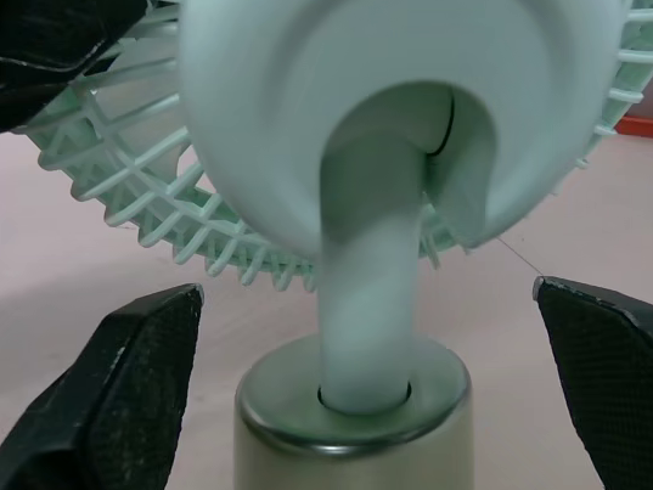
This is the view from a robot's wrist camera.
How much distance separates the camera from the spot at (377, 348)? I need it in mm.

~90 millimetres.

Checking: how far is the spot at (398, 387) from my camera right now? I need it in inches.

~3.8 inches.

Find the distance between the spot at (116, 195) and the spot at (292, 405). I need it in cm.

~5.6 centimetres.

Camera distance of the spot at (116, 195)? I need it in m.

~0.091 metres.

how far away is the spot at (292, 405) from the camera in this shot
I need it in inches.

~4.0 inches.

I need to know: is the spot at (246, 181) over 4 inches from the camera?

No.

